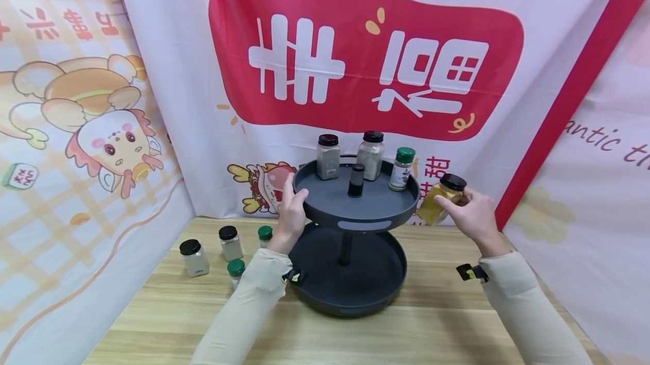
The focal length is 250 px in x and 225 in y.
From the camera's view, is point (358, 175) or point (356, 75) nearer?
point (358, 175)

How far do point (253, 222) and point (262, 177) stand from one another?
0.574 feet

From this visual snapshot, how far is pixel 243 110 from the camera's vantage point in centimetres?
61.9

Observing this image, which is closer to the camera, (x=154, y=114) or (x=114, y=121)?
(x=114, y=121)

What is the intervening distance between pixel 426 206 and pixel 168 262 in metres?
0.669

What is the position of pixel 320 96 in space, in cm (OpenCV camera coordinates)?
(-1.0, -23.0, 59.6)

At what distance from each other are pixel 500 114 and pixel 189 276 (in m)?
0.884

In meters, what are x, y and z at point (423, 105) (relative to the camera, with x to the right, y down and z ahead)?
(0.245, -0.212, 0.607)

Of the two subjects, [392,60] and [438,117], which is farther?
[438,117]

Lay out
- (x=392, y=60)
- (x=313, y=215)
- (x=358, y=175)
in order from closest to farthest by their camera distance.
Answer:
(x=313, y=215)
(x=358, y=175)
(x=392, y=60)

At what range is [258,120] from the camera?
634 mm

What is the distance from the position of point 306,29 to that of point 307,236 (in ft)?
1.883

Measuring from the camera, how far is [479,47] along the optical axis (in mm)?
528

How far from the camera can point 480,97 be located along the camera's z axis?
577 mm

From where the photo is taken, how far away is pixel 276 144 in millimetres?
686

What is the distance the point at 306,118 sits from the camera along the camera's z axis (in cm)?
63.5

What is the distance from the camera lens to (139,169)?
23.00 inches

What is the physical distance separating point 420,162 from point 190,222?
0.753 m

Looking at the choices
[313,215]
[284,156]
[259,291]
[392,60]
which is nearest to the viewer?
[259,291]

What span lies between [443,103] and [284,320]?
66.6 cm

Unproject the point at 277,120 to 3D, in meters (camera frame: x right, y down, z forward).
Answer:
(-0.121, -0.177, 0.637)

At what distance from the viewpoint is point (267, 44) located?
1.763 ft

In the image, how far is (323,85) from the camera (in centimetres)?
57.6
